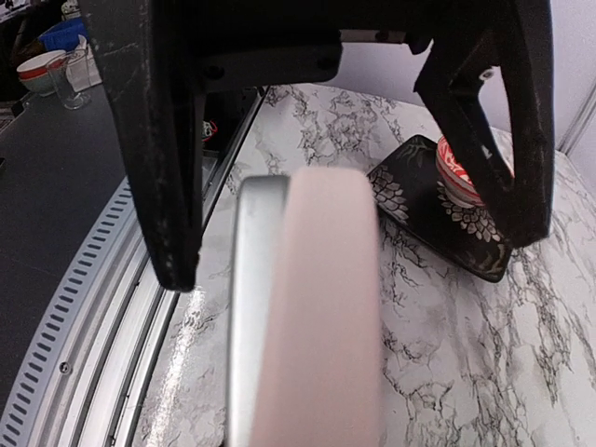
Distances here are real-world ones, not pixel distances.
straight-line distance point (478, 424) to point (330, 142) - 392 mm
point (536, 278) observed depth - 317 mm
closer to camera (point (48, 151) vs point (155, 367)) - Point (155, 367)
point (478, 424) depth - 208 mm
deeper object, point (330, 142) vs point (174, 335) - Point (330, 142)
